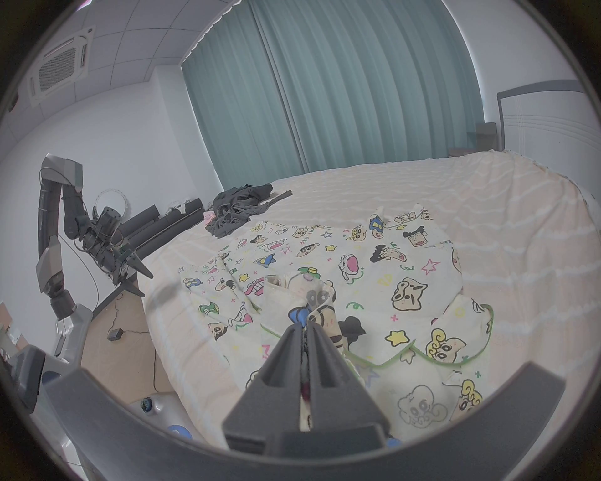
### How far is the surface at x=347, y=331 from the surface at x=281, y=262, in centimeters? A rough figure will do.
A string stretched from the surface at x=347, y=331 to the surface at x=281, y=262 would measure 20 centimeters.

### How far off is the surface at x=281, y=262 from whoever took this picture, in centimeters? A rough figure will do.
From where the picture was taken, the surface at x=281, y=262 is about 34 centimeters away.

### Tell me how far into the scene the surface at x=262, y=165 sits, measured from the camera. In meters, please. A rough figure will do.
Along the camera's viewing axis, the surface at x=262, y=165 is 1.92 meters out.

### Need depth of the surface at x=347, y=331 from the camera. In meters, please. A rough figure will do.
The depth of the surface at x=347, y=331 is 0.16 meters.

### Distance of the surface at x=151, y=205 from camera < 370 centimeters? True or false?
true

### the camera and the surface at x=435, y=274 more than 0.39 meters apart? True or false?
false

